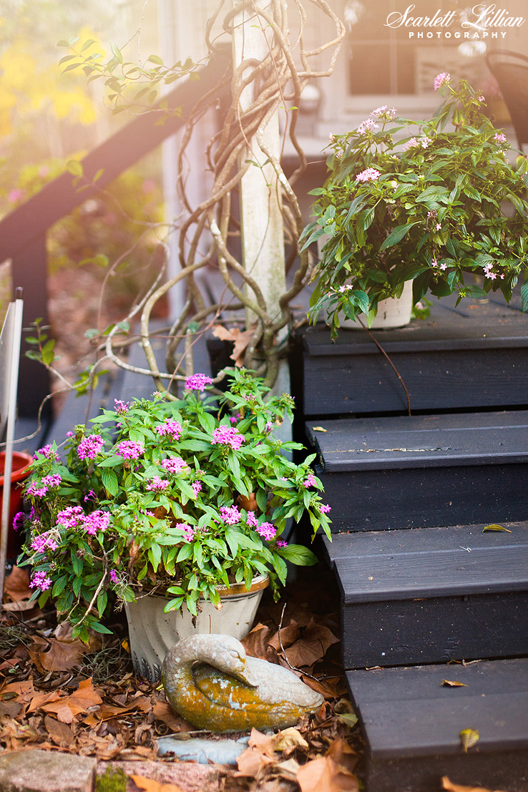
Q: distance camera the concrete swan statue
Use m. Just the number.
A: 1.53
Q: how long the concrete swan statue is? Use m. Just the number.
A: 0.32
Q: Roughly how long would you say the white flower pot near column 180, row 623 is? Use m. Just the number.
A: 0.33
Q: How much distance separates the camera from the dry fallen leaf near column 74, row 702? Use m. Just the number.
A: 1.64
